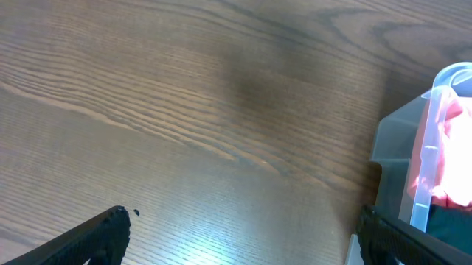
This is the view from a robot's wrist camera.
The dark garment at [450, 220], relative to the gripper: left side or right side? Right
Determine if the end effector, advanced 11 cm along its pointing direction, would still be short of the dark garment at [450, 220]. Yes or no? No
